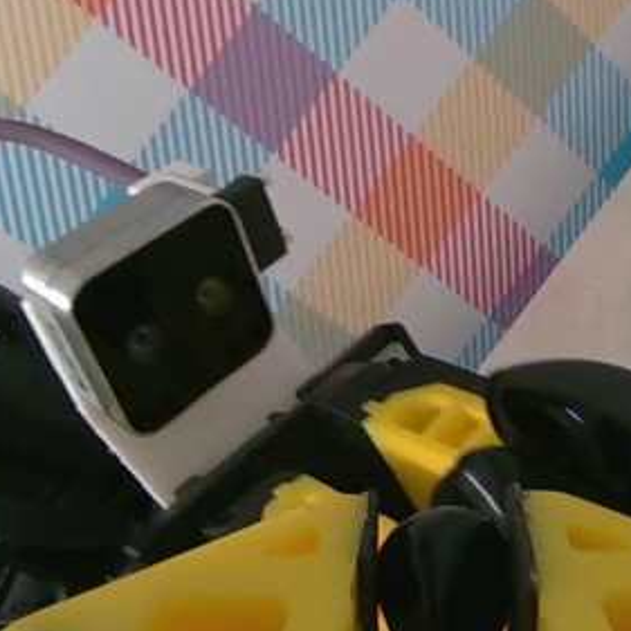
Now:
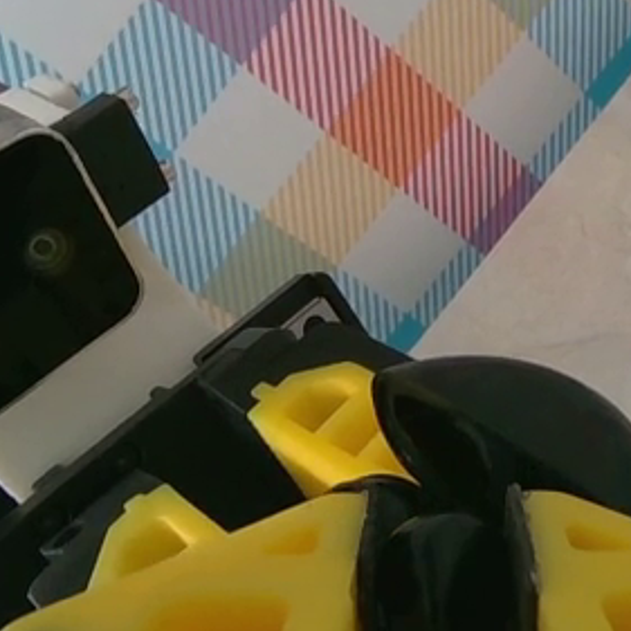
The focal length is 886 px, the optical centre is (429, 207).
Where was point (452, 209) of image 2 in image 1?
[474, 287]
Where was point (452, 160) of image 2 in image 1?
[473, 239]
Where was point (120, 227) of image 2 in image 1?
moved
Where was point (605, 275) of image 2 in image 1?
[621, 346]
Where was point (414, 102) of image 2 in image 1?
[435, 185]
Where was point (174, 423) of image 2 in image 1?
moved
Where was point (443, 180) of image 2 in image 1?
[464, 259]
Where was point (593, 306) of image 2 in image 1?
hidden
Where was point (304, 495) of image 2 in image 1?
moved
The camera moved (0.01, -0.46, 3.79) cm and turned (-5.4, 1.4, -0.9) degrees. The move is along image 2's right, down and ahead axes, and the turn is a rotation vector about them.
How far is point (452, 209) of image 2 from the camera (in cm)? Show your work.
In image 1: (474, 287)
Lens distortion: small
With the camera's turn undone = (474, 287) rotated by (5.4, -1.4, 0.9) degrees = (452, 204)
Disparity in y = 204 - 209 = -5 px, too small to triangulate
Depth by eye ≈ 80.2 cm
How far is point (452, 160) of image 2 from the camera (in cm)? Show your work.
In image 1: (473, 239)
Lens distortion: small
With the camera's turn undone = (473, 239) rotated by (5.4, -1.4, 0.9) degrees = (451, 156)
Disparity in y = 156 - 160 = -4 px, too small to triangulate
Depth by eye ≈ 78.6 cm
